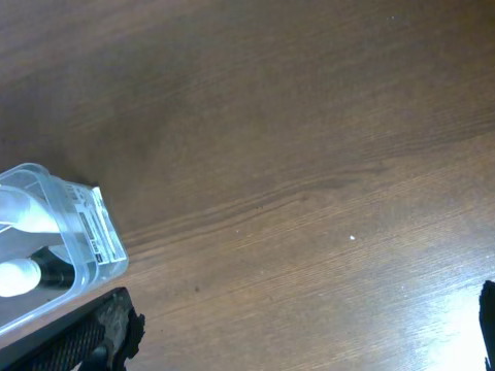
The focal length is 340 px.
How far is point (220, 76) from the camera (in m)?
0.414
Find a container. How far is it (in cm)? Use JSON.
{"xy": [86, 238], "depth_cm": 32.9}
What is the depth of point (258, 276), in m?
0.385
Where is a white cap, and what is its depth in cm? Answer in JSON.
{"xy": [14, 276], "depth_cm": 28.1}
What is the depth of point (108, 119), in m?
0.415
